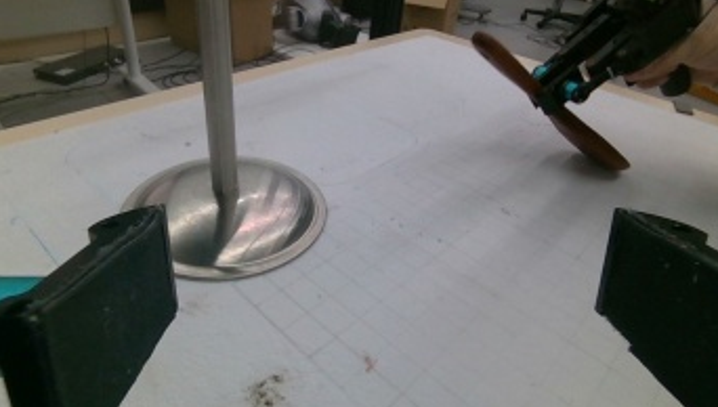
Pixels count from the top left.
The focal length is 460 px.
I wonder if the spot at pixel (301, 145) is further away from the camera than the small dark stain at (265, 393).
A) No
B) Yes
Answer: B
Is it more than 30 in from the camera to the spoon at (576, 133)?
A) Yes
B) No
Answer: B
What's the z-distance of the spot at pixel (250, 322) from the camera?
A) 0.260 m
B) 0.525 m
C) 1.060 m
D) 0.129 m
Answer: A
